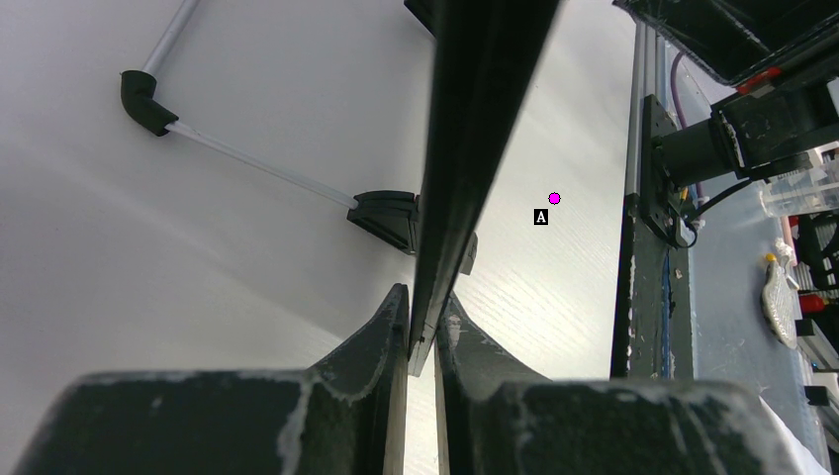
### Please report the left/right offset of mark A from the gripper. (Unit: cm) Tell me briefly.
Close to 10 cm right.

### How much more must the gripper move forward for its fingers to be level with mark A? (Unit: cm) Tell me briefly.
15 cm along the approach axis.

